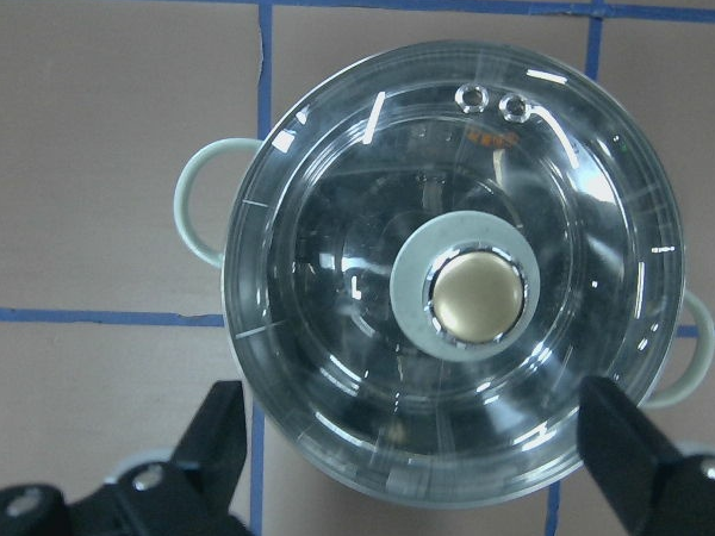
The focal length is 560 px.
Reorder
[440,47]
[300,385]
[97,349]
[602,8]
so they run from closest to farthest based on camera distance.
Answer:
[440,47]
[300,385]
[602,8]
[97,349]

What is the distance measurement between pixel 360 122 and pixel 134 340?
0.838 feet

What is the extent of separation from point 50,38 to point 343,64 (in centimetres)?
21.1

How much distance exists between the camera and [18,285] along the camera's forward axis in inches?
16.69

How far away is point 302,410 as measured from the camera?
0.303m

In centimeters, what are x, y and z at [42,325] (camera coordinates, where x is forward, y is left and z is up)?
(42.8, 23.9, -4.4)

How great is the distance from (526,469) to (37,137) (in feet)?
1.311

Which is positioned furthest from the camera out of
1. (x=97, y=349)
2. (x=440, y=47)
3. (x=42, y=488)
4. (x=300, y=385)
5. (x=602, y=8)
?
(x=97, y=349)

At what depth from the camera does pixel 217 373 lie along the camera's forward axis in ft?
1.422

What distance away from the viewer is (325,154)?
0.300m

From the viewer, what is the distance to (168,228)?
41.9 cm

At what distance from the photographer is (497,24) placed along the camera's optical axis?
0.400 meters

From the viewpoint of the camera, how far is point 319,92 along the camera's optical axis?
10.84 inches

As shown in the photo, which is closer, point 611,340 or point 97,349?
point 611,340

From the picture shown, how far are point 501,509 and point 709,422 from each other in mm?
181

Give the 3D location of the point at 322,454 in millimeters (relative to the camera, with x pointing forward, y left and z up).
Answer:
(297, 19, -99)

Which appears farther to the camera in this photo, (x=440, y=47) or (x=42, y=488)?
(x=440, y=47)

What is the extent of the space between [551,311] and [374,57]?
184 mm

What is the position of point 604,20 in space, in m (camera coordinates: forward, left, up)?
(0.399, -0.180, 0.180)

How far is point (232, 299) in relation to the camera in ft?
0.956

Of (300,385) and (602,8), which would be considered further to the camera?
(602,8)

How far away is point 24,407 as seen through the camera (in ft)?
1.430

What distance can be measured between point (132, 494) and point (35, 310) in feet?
1.277
